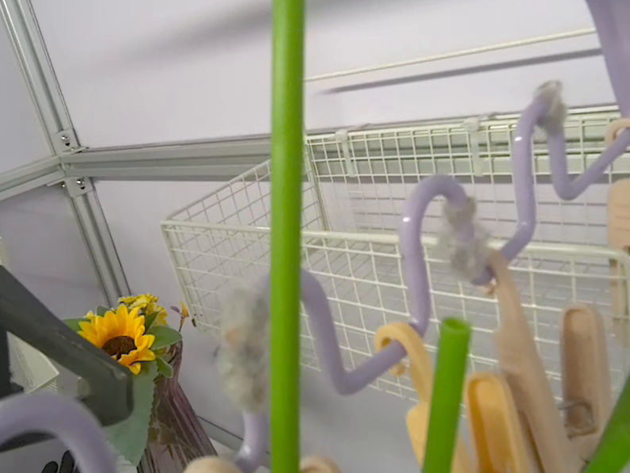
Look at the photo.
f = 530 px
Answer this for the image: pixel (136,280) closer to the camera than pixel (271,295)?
Nope

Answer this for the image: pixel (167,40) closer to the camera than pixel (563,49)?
Nope

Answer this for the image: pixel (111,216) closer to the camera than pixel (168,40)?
Nope

